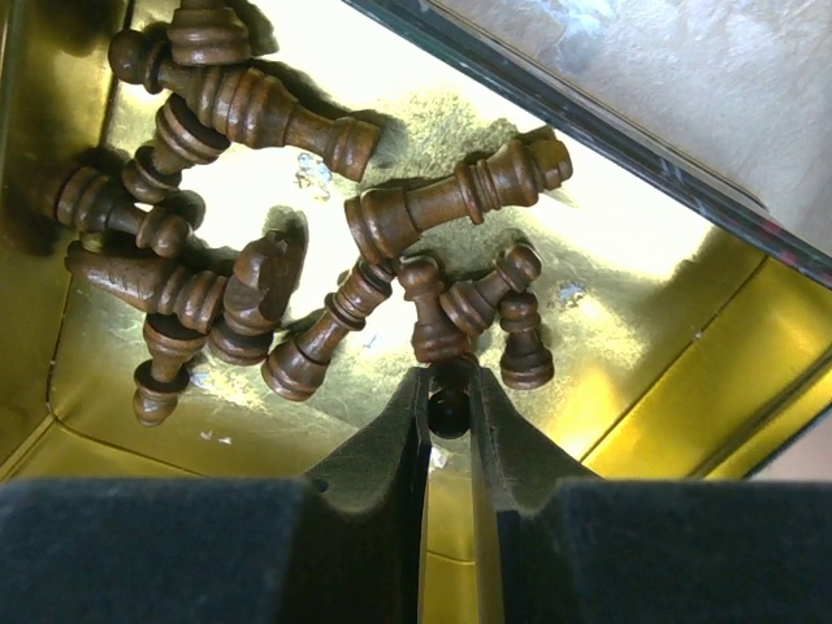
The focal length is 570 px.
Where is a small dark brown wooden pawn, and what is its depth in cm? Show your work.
Location: (294, 369)
Edge pixels: (276, 391), (383, 267)
Size in the image = sqrt((383 - 276)^2 + (391 - 267)^2) = 164 px
True size: about 4.7 cm
Distance = focal length * true size / size in the image = 570 * 4.7 / 164 = 16.3 cm
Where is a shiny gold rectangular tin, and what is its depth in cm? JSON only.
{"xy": [715, 341], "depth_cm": 16.3}
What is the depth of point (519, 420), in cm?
10.5
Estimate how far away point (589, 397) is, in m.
0.184
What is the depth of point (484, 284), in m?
0.154
